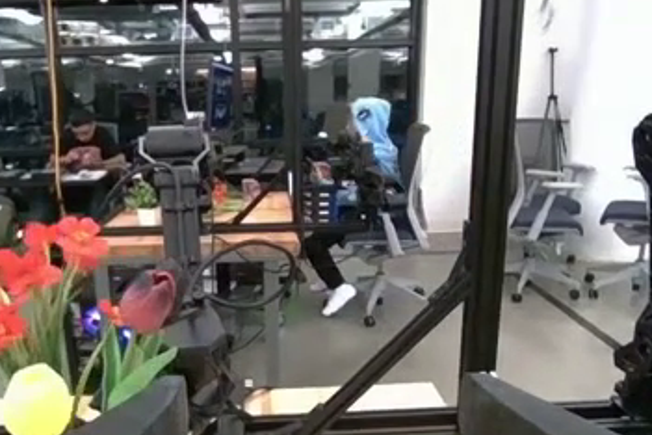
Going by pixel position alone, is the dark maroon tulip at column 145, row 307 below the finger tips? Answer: no
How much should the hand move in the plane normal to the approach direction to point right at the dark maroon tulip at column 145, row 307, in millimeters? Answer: left: 99 and down: 91
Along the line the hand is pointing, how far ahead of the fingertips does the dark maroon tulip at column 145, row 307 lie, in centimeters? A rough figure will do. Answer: 29
